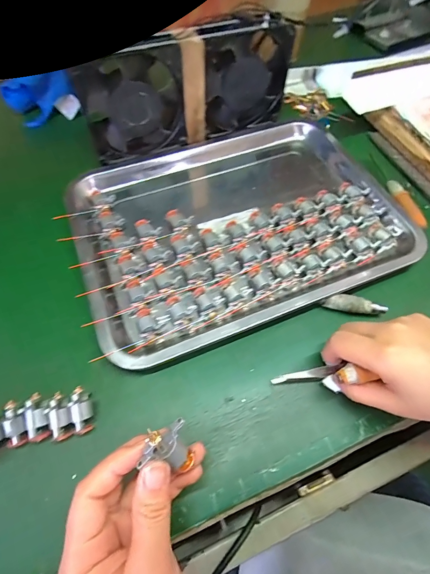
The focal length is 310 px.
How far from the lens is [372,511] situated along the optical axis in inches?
13.51

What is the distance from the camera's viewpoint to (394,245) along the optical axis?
0.34 m

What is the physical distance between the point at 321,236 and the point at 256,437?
21.6cm

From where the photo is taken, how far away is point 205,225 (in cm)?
37.0

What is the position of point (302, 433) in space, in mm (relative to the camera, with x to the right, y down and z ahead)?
(72, 121, 258)

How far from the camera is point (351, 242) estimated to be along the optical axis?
1.134ft

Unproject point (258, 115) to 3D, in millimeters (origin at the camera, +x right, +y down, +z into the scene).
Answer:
(62, -243, 445)

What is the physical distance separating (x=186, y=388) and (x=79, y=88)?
330mm

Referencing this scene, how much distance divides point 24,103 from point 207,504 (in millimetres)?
550

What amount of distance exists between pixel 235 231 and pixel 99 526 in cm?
27.3

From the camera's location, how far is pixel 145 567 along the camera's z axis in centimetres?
15.9

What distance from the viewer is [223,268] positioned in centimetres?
32.1

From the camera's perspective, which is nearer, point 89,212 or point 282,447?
point 282,447

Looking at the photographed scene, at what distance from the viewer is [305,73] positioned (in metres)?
0.51

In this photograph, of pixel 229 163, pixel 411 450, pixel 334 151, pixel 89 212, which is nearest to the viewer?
pixel 411 450

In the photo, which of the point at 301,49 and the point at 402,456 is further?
the point at 301,49

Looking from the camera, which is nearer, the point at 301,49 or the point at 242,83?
the point at 242,83

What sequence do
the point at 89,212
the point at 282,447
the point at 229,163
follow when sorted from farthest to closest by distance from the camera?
the point at 229,163 → the point at 89,212 → the point at 282,447

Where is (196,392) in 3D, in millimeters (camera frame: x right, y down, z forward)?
(-17, 92, 276)

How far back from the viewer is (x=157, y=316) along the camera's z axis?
324mm

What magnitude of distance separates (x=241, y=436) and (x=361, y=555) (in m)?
0.13

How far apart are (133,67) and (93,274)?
22.8 centimetres

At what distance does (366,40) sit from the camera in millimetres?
560
